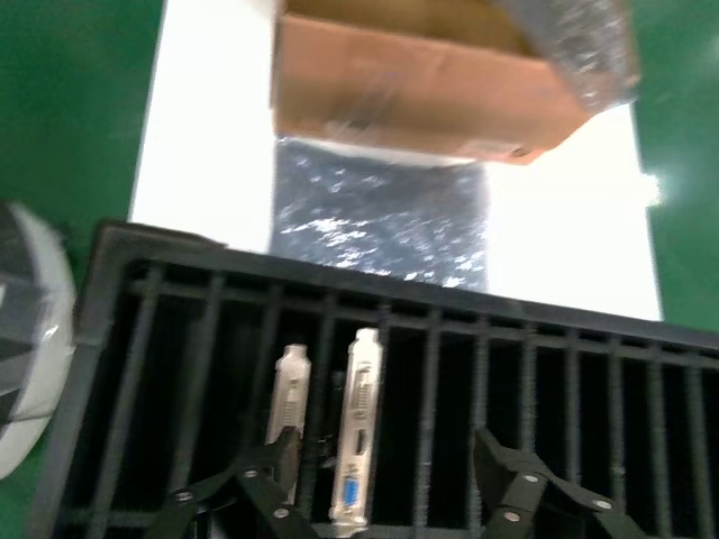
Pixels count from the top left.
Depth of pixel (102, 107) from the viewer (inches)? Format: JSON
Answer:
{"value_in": 46.1}
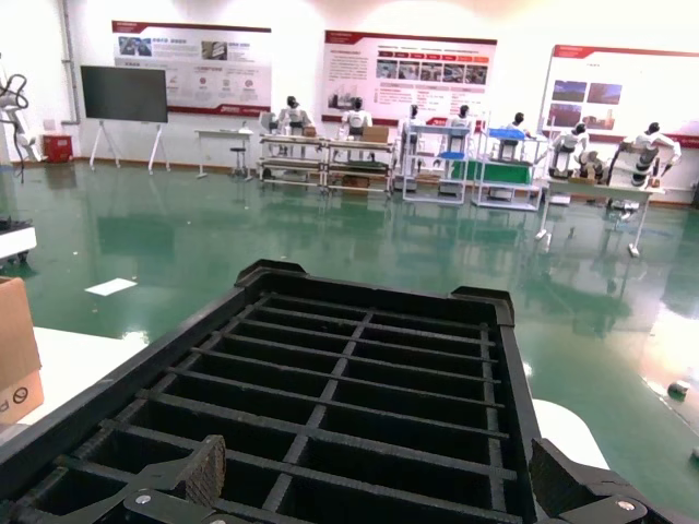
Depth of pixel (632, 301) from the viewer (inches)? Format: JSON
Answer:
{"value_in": 122.5}
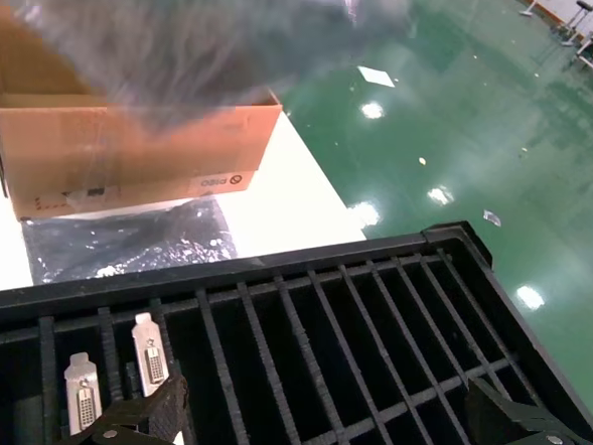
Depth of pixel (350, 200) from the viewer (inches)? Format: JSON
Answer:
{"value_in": 71.7}
